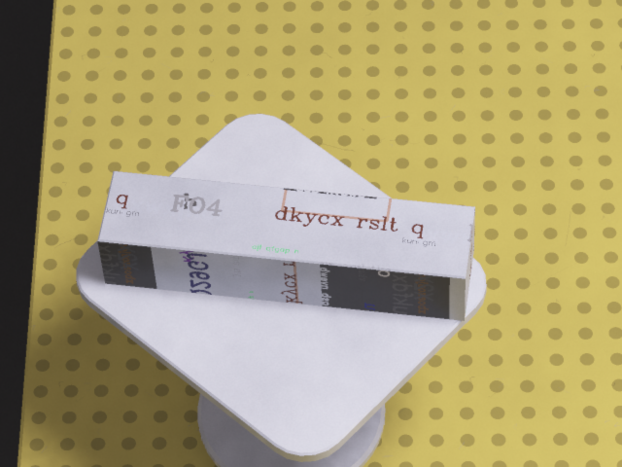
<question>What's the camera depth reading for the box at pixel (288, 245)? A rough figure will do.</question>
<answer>Roughly 1.3 meters.</answer>
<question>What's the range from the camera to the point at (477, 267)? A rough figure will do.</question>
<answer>Depth: 1.3 meters.</answer>
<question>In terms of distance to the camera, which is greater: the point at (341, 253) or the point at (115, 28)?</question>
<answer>That would be the point at (115, 28).</answer>
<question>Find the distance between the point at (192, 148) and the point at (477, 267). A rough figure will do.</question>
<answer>The distance is about 0.3 meters.</answer>
